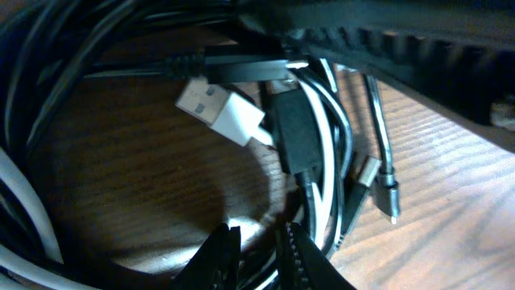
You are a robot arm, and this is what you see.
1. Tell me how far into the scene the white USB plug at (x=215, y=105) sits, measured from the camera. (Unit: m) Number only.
0.083
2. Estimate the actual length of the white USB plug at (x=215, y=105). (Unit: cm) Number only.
3.5
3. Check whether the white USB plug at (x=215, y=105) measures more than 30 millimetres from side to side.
No
